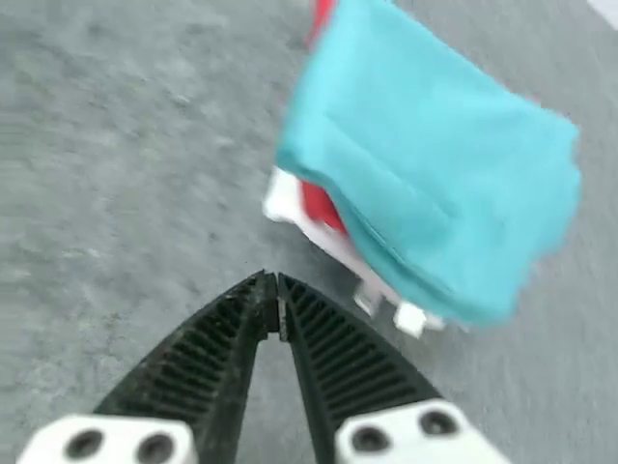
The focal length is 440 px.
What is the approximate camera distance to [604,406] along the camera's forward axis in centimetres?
37.2

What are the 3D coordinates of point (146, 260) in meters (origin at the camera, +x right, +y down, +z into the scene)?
(-0.079, 0.017, 0.219)

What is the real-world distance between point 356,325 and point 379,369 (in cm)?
1.6

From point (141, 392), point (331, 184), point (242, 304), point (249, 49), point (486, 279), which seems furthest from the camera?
point (249, 49)

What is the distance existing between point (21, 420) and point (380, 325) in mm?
194

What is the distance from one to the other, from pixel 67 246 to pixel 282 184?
10.7cm

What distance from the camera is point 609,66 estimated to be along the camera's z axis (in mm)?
431

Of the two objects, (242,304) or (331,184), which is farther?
(331,184)

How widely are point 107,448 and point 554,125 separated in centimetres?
27.0

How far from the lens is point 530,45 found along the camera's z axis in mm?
377

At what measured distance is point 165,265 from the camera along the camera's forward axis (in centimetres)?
22.3

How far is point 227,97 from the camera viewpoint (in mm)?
247

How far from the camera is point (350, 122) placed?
20.9 cm

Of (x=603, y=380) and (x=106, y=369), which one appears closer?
(x=106, y=369)

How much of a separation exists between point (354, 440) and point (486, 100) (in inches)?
8.89

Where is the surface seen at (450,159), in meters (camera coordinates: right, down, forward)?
(0.079, -0.036, 0.236)

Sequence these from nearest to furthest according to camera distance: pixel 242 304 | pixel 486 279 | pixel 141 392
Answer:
pixel 141 392 < pixel 242 304 < pixel 486 279

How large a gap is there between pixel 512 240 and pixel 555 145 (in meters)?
0.07

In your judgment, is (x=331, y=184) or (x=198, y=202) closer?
(x=331, y=184)

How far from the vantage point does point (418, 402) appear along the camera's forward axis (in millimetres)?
83

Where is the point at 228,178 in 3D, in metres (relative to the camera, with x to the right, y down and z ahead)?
(-0.042, -0.026, 0.243)

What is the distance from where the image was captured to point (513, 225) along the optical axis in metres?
0.23

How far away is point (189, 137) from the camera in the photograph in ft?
0.77
